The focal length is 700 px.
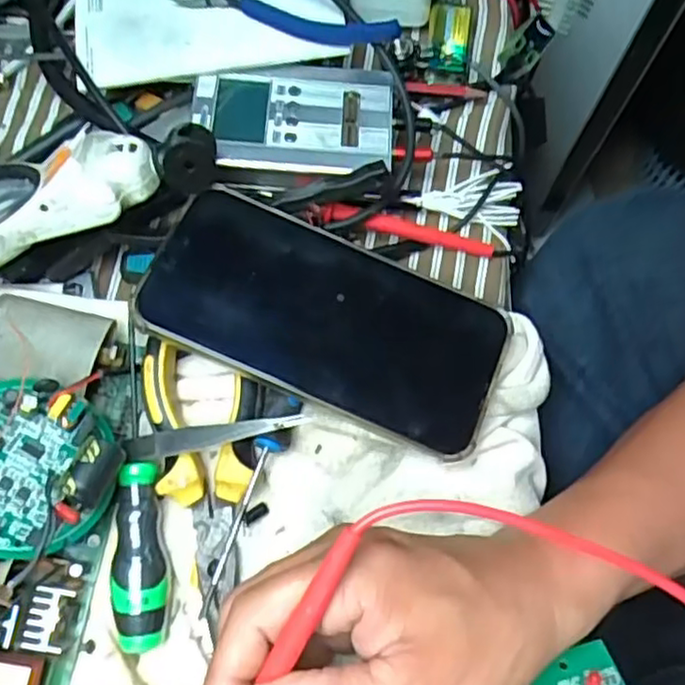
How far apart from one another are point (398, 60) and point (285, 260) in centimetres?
15.7

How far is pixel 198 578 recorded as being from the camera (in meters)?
0.308

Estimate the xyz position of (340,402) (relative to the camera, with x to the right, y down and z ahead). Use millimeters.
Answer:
(-1, 26, 304)

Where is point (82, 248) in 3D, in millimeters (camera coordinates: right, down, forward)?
(-128, -46, 343)

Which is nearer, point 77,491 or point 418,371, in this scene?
point 77,491

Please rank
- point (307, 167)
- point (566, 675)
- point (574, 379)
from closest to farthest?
1. point (566, 675)
2. point (307, 167)
3. point (574, 379)

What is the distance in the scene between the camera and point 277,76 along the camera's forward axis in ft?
1.174

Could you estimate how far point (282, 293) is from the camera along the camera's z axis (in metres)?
0.317

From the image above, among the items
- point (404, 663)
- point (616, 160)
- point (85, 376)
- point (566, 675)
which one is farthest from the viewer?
point (616, 160)

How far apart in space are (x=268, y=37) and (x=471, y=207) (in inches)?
5.45

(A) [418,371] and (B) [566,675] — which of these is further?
(A) [418,371]

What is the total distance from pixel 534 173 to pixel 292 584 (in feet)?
2.438

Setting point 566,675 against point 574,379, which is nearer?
point 566,675

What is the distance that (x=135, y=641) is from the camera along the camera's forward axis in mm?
290

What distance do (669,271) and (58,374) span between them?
0.320 metres

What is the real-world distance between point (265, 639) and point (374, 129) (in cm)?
24.4

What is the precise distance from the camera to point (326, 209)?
0.350 metres

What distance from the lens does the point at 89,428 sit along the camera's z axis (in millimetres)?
299

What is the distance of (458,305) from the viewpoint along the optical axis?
1.083 feet

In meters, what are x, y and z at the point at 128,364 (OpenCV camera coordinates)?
(-0.099, 0.010, 0.322)

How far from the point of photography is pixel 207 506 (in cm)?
31.1

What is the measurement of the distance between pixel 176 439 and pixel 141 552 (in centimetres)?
5.0

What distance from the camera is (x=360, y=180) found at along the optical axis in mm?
337
